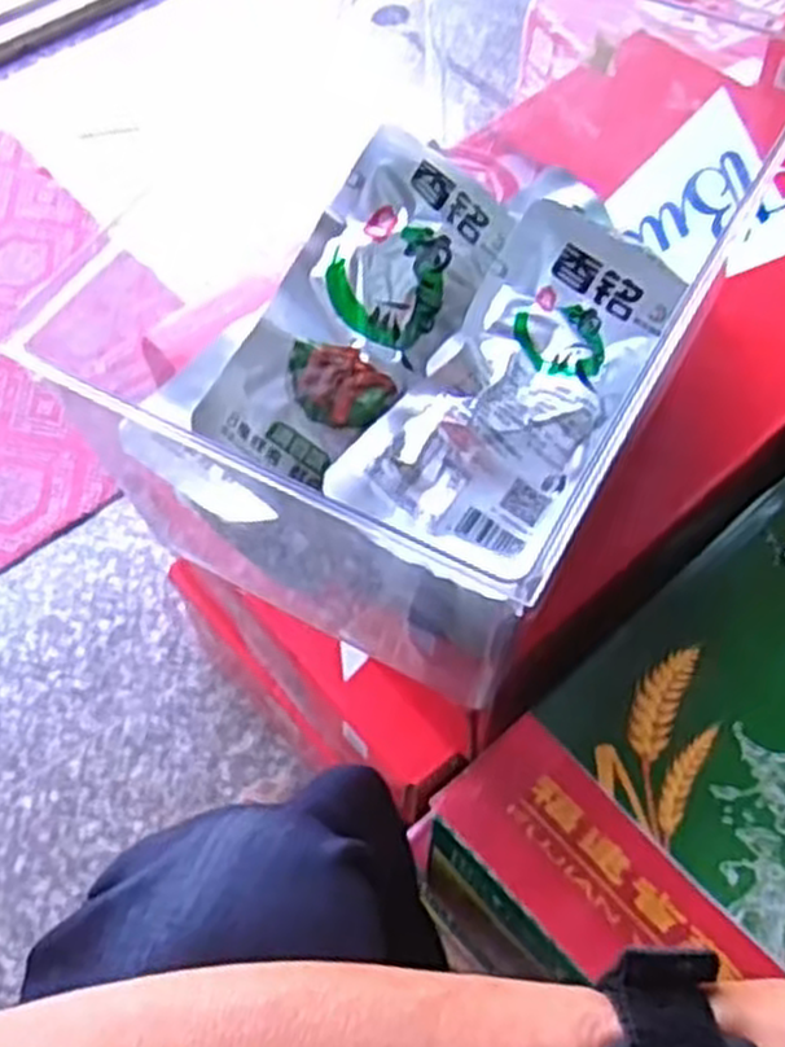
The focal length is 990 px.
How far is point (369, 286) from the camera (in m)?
0.39
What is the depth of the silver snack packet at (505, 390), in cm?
39.5
